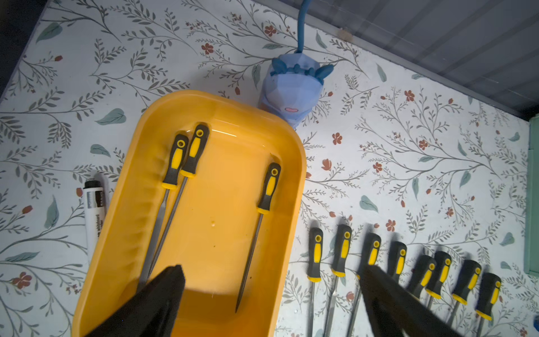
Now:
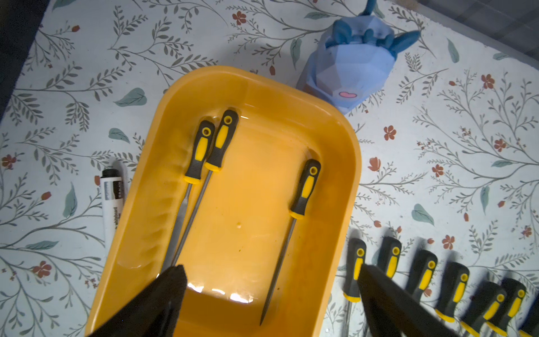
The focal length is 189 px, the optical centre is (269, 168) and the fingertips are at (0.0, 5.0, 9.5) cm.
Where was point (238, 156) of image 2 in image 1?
[210, 163]
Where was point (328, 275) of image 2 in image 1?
[284, 260]
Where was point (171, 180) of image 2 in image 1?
[150, 187]
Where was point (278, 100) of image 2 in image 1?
[241, 115]
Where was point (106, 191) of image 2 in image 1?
[89, 200]
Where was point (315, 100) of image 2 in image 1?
[269, 114]
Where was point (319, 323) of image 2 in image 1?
[276, 306]
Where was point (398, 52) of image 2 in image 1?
[322, 78]
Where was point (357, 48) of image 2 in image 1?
[291, 76]
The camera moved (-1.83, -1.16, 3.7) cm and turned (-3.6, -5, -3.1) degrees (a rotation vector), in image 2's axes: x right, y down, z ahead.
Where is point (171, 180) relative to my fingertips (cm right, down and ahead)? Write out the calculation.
In image 1: (150, 187)
Lens distortion: small, but non-square pixels can throw off triangulation
Estimated depth ≈ 18.1 cm
Right of the camera = (x - centre x) × depth / focal length = (171 - 269) × 18.1 / 189 = -9.4 cm
Down from the camera = (y - centre y) × depth / focal length = (180 - 168) × 18.1 / 189 = 1.1 cm
Offset = (right, down, depth) - fingertips = (-9.4, 1.1, 18.1) - (0.0, 5.0, 9.5) = (-9.4, -3.9, 8.6) cm
Would the fingertips close on that exact spot? no
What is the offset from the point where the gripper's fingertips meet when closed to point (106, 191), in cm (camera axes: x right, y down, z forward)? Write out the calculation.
In image 1: (89, 200)
Lens distortion: small
Corrected for the turn = (89, 200) rotated by (3.6, 5, 3.1) degrees = (118, 177)
Disparity in y = 177 - 191 = -14 px
Pixels from centre = 177 - 168 = 9 px
Depth = (focal length × move down - pixels from centre × move ahead) / disparity = (189 × (-1.16) - 9 × 3.7) / (-14) = (-219.24 - 33.3) / (-14) = -252.54 / (-14) = 18.0 cm
Right of the camera ≈ -15.5 cm
Down from the camera ≈ 2.0 cm
Offset = (right, down, depth) - fingertips = (-15.5, 2.0, 18.0) - (0.0, 5.0, 9.5) = (-15.5, -3.0, 8.5) cm
Would the fingertips close on that exact spot? no
